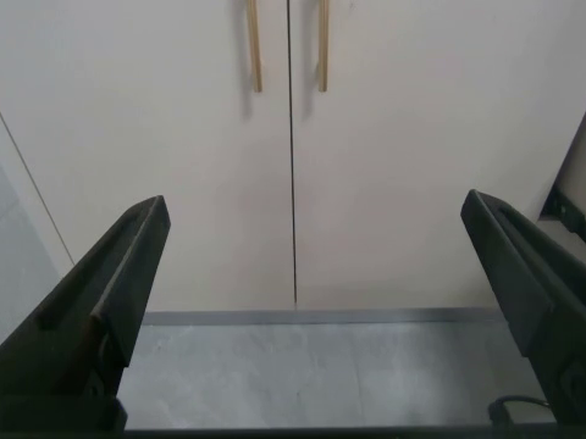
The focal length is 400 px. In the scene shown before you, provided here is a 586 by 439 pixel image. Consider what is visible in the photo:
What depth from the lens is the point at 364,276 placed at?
2.375ft

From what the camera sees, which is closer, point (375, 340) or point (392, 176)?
point (392, 176)

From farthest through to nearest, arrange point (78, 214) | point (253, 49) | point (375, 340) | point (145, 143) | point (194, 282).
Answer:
1. point (375, 340)
2. point (194, 282)
3. point (78, 214)
4. point (145, 143)
5. point (253, 49)

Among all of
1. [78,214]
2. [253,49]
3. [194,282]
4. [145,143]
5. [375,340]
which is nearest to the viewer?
[253,49]

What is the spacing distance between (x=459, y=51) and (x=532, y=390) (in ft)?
2.09

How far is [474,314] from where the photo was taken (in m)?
0.85

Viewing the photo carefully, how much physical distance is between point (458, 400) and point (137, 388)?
0.61 meters

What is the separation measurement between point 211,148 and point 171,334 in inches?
18.58

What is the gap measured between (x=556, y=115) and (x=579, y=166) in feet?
0.30

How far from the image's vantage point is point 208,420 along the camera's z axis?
0.71m

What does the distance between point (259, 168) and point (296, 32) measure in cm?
19.4

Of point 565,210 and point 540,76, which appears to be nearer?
point 540,76

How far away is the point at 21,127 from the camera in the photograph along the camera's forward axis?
0.54 m

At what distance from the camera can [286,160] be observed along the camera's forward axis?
0.58m

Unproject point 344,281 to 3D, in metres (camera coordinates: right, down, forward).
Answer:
(0.095, 0.114, 0.730)

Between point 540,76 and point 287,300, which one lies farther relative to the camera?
point 287,300

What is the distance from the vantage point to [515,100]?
0.52 metres

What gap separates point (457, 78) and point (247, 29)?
0.889 feet

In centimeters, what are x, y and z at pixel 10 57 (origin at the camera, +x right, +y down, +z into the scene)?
(-35.4, -20.3, 48.7)

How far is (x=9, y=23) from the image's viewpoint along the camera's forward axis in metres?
0.46

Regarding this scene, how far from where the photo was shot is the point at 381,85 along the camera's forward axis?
512mm

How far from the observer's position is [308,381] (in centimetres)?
76.2

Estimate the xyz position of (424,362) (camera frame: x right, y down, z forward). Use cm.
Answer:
(26.2, 28.7, 78.5)
